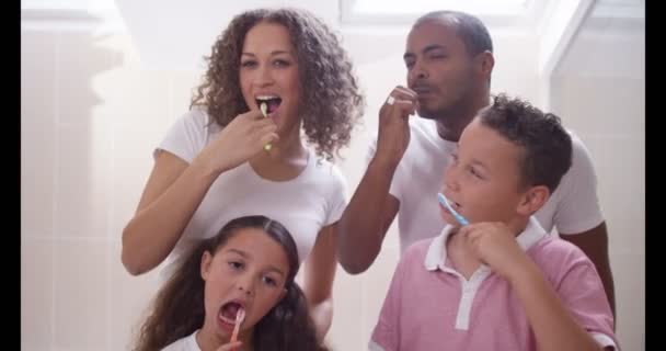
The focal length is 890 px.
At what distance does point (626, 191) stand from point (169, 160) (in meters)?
0.67

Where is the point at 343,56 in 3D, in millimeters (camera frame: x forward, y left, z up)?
(1285, -15, 171)

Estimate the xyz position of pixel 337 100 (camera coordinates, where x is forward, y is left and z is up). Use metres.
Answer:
(1.28, -0.01, 0.11)

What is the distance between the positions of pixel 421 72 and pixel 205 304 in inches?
17.4

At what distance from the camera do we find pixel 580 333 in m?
1.11

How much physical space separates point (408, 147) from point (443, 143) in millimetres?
49

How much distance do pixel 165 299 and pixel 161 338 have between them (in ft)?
0.18

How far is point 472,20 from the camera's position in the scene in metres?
1.30

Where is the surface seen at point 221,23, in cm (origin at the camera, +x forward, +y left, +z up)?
(131, 16, 22)

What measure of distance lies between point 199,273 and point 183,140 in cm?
19

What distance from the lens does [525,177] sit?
1174 mm

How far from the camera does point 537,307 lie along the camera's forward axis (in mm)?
1117

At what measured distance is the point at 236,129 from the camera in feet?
4.07

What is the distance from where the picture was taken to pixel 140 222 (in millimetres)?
1258

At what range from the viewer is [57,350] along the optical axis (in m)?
1.34

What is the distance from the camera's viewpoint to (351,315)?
49.9 inches

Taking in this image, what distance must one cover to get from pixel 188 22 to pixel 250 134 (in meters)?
0.22

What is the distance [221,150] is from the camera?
1232 millimetres
